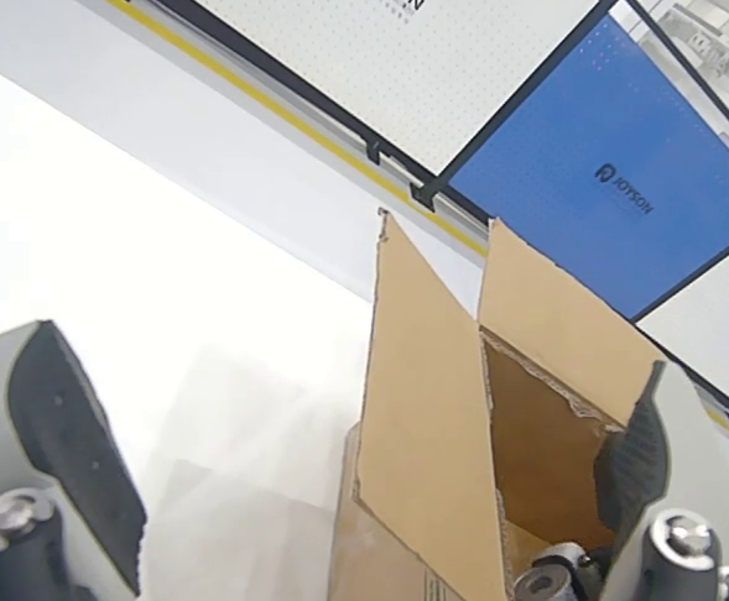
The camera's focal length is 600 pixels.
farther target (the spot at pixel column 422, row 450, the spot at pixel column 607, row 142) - the spot at pixel column 607, row 142
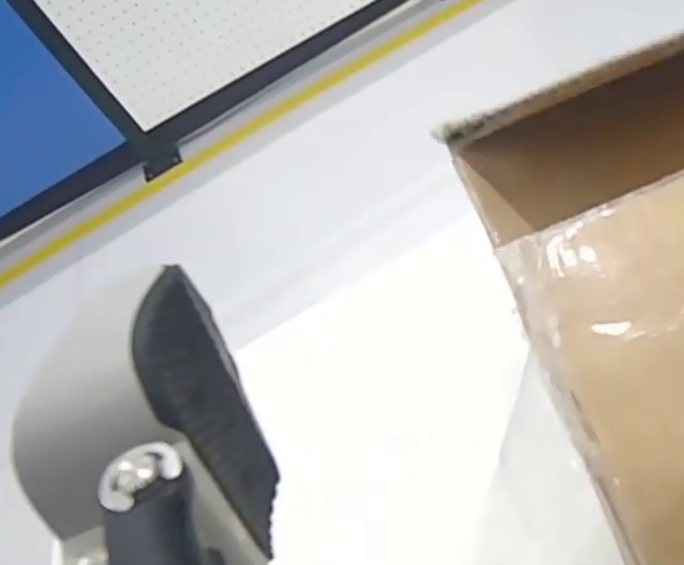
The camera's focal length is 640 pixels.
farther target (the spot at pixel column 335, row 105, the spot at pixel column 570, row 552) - the spot at pixel column 335, row 105
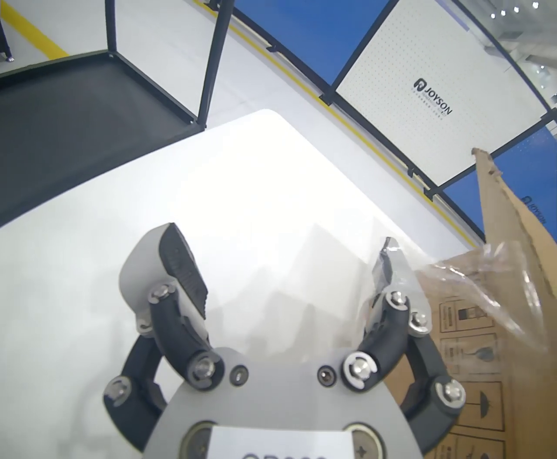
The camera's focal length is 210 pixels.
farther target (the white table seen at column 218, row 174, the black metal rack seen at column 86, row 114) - the black metal rack
